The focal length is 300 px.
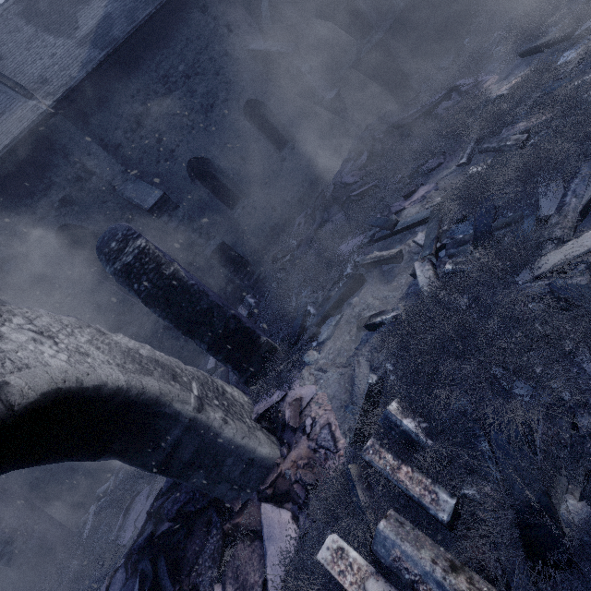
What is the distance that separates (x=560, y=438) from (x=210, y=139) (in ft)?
35.3

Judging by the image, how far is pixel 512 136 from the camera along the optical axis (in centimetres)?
463

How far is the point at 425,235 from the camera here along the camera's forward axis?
4.66 metres

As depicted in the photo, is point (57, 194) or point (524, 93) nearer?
point (524, 93)

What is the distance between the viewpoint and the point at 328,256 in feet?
21.7

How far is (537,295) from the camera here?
9.07ft

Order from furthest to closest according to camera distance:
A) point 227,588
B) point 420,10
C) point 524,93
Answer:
point 420,10
point 524,93
point 227,588

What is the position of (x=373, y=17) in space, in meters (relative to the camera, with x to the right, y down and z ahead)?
(2.25, -8.03, 8.52)

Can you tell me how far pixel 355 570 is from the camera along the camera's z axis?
213cm

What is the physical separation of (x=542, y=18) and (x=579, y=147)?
535 cm

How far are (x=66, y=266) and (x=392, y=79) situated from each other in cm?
1097

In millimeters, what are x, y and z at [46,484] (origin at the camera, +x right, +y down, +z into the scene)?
(-6941, 5267, 8242)

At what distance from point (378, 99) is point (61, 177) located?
1056 cm

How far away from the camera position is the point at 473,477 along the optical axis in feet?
7.12

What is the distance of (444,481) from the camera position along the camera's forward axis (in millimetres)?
2254

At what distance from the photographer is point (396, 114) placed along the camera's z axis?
368 inches

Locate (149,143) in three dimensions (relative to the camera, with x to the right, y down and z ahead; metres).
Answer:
(-4.42, -4.59, 8.93)

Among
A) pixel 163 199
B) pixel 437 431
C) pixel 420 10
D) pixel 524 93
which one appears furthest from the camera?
pixel 420 10

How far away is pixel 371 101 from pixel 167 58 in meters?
7.05

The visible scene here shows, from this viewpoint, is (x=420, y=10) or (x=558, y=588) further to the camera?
(x=420, y=10)

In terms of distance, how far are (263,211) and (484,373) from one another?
928 cm

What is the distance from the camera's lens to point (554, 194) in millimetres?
3303

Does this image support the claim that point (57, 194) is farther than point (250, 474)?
Yes
